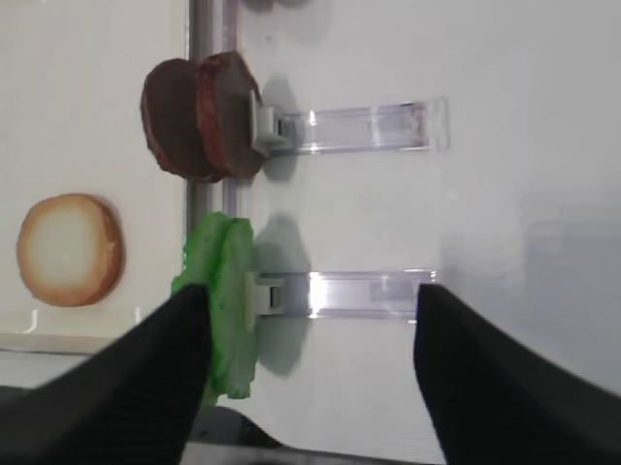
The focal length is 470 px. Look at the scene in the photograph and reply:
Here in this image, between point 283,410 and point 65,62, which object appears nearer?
point 283,410

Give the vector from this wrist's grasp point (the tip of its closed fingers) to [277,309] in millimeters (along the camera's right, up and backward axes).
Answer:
(-26, -43, -226)

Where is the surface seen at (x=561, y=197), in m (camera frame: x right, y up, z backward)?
(0.166, 0.014, -0.319)

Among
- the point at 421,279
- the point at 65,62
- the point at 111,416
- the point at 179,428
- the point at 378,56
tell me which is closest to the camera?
the point at 111,416

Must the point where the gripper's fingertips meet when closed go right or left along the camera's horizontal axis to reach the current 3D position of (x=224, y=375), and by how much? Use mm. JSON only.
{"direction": "left", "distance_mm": 51}

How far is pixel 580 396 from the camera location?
70 mm

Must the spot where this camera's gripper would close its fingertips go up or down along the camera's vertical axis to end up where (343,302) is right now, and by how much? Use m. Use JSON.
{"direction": "down", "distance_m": 0.038}

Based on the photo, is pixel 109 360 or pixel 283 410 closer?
pixel 109 360

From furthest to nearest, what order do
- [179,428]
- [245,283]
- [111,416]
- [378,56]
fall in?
[378,56]
[245,283]
[179,428]
[111,416]

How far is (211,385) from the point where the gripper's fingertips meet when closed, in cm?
17.8

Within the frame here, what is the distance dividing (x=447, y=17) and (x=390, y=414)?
0.290 m

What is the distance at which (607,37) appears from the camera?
32.2cm

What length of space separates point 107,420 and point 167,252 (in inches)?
13.26

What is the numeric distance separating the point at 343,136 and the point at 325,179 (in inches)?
1.42

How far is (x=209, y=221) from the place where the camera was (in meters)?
0.282

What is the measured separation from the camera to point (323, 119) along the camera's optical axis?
0.367 metres

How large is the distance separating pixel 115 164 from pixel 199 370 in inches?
13.44

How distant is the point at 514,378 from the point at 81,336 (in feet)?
1.327

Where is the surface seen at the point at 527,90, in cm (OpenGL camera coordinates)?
(14.9, 8.8, -33.2)

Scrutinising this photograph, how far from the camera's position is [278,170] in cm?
37.3

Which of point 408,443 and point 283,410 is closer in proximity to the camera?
point 408,443

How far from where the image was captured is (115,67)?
1.375 ft

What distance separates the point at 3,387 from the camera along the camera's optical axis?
1.383ft

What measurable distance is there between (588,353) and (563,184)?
0.362 ft

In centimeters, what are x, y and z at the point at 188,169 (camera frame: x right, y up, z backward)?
(-8.6, 3.3, -32.6)

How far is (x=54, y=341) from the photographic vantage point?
0.396 m

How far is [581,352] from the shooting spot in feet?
1.009
